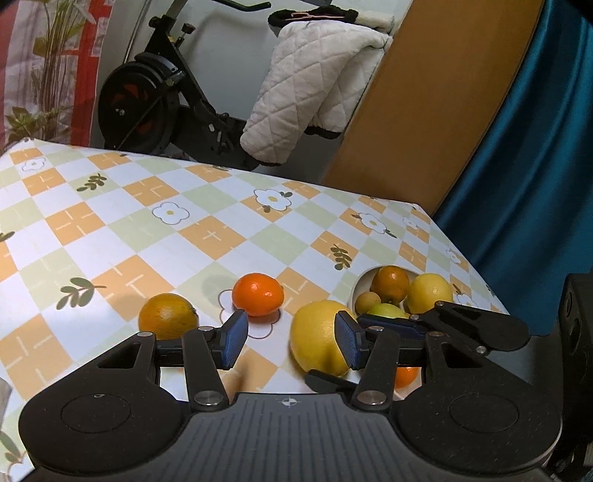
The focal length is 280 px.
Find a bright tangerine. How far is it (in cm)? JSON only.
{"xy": [258, 295], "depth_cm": 22.2}
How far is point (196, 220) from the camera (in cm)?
30.6
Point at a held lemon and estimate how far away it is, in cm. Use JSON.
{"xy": [315, 341], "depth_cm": 19.2}
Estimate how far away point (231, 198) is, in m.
0.368
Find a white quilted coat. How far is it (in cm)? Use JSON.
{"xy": [308, 85], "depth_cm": 66.2}
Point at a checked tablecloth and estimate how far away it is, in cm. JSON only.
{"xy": [148, 221], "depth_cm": 27.3}
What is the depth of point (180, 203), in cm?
31.9
